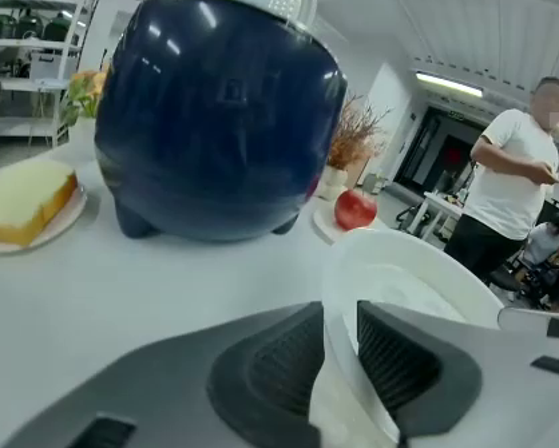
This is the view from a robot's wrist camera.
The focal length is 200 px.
<question>Verify: pixel <478, 217> has smaller depth from the camera than pixel <253, 28>.
[1] No [2] Yes</question>
<answer>[1]</answer>
<question>Distance between pixel <329, 189> and pixel <478, 217> please
[1] 1245 mm [2] 753 mm</question>
<answer>[2]</answer>
<question>Tell me the depth offset from pixel <329, 189> to pixel <425, 133>.
[1] 797 mm [2] 386 mm [3] 1645 mm [4] 3394 mm</question>
<answer>[4]</answer>
<question>depth check: pixel <392, 199> vs pixel <246, 147>, which is farther
[1] pixel <246, 147> [2] pixel <392, 199></question>
<answer>[2]</answer>
<question>Tell me how far into the scene pixel <508, 178> sits, measured from the camera.
[1] 478 mm [2] 703 mm [3] 1034 mm</question>
<answer>[1]</answer>
